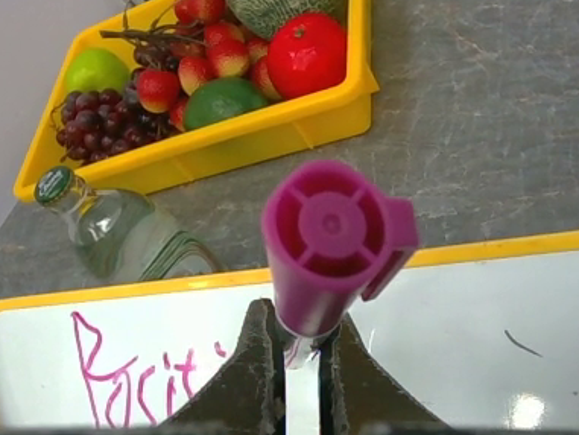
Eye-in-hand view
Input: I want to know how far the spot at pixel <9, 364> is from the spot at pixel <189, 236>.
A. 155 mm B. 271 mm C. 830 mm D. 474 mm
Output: A. 155 mm
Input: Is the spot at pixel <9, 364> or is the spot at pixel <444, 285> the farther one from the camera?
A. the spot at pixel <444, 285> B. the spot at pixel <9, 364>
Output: B. the spot at pixel <9, 364>
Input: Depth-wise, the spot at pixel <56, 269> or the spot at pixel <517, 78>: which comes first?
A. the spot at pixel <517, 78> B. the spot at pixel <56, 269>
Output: A. the spot at pixel <517, 78>
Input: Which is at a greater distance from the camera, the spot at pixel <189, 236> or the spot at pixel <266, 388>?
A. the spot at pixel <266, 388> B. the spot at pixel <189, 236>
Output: B. the spot at pixel <189, 236>
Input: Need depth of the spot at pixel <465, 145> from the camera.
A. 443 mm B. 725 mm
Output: A. 443 mm
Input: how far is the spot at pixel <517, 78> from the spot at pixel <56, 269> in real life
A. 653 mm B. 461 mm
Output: B. 461 mm
